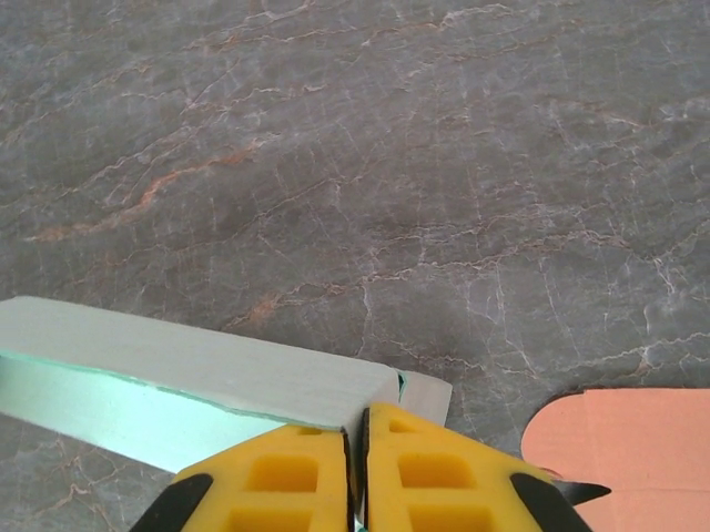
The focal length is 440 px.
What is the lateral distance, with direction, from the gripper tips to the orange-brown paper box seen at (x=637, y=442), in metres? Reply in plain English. The left/right displacement of the orange-brown paper box seen at (x=637, y=442) relative to the tool tip is 0.121m to the right.
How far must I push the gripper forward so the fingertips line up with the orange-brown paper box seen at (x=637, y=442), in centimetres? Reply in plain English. The approach-axis offset between the TCP and the orange-brown paper box seen at (x=637, y=442) is 6.6cm.
